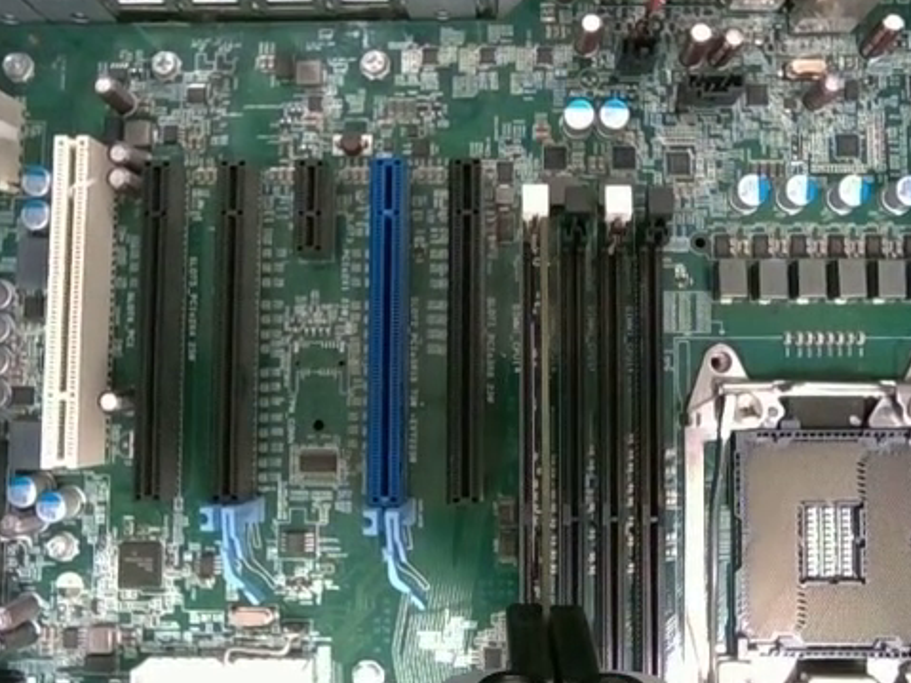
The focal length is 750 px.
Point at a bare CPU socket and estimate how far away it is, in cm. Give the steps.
Position in the image: (828, 531)
Endpoints: (829, 432), (832, 648)
Size in pixels = sqrt((832 - 829)^2 + (648 - 432)^2) = 216 px
Real size: about 5.6 cm
Depth = focal length * real size / size in pixels = 750 * 5.6 / 216 = 19.4 cm
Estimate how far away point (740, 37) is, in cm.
19.4
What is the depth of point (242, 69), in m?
0.208
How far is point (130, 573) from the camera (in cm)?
19.9
